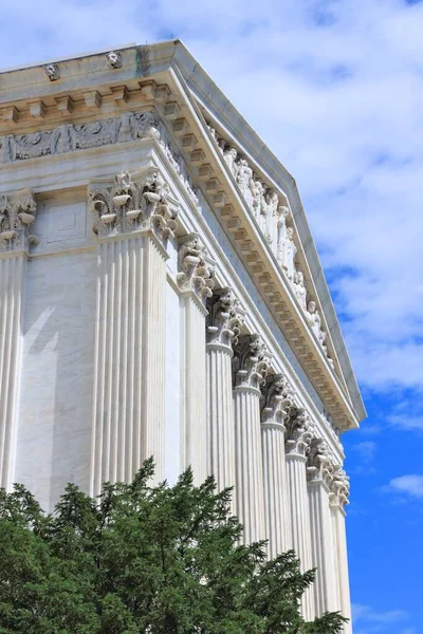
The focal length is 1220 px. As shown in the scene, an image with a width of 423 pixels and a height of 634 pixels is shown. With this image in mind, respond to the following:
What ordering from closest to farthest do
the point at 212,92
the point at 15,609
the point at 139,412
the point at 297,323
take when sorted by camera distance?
1. the point at 15,609
2. the point at 139,412
3. the point at 212,92
4. the point at 297,323

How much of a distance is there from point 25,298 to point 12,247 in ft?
4.53

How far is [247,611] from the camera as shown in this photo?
782 inches

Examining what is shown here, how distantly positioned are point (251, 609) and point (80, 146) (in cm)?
1479

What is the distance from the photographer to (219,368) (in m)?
35.5

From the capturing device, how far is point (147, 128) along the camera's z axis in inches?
1216

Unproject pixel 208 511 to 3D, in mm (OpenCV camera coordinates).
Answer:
(-46, 3394, 21188)

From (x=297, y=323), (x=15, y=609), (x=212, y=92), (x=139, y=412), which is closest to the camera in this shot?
(x=15, y=609)

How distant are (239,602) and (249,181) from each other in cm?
2182

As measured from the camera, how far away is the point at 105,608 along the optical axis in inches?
741

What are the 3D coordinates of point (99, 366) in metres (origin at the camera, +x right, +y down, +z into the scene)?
(-2.60, 1.15, 28.42)

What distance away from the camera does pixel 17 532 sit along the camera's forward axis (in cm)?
1936

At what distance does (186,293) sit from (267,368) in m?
8.50

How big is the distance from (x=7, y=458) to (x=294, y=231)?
2044cm

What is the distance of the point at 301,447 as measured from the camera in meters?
46.0

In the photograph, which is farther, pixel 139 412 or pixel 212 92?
pixel 212 92

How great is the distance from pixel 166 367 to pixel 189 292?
9.63 feet

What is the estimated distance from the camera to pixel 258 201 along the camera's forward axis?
135ft

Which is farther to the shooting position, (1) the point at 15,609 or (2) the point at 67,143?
(2) the point at 67,143

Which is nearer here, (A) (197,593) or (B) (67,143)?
(A) (197,593)

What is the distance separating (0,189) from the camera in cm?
3142

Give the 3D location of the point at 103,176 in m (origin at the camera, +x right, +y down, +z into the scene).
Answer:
(-2.73, -3.52, 30.62)

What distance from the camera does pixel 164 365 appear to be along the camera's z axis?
29094 mm
